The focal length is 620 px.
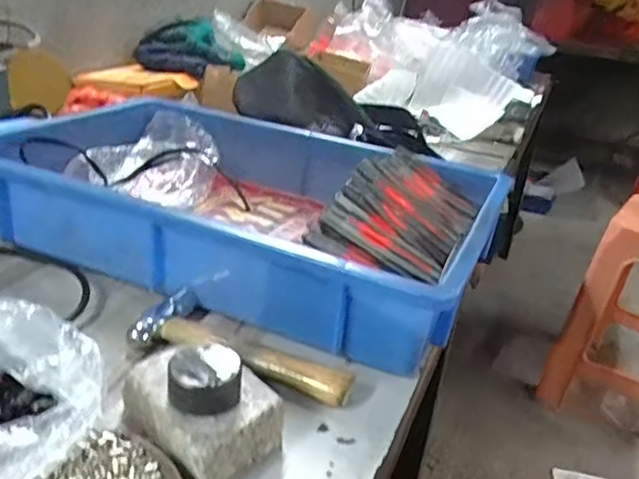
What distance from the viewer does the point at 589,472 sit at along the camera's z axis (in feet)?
4.30

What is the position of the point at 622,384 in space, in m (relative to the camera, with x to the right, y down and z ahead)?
(0.681, 0.326, 1.389)

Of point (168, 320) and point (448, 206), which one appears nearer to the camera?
point (168, 320)

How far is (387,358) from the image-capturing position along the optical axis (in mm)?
419

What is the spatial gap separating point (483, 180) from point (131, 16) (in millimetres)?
674

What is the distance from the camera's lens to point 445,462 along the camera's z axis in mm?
1278

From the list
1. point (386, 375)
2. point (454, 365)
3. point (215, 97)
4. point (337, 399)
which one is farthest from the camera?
point (454, 365)

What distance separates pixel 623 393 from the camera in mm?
1400

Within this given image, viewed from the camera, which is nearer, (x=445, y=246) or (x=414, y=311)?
(x=414, y=311)

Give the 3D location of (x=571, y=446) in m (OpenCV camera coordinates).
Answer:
(0.556, 0.458, 1.364)

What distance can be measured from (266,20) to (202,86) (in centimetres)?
51.4

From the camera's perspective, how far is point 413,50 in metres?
1.44

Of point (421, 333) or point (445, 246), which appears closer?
point (421, 333)

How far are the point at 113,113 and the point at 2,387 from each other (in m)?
0.41

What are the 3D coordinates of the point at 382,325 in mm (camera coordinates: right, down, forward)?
(41, 56, 400)

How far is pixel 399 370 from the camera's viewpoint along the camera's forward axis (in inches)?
16.61

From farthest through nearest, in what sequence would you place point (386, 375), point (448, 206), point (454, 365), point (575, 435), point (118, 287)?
point (454, 365) > point (575, 435) > point (448, 206) > point (118, 287) > point (386, 375)

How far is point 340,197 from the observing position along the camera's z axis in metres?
0.49

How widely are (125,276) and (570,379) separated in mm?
1295

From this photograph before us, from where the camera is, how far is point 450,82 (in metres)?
1.18

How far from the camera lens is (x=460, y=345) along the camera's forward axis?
167.1 centimetres

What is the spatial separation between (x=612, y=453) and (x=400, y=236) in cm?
116.1

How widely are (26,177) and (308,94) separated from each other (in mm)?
413
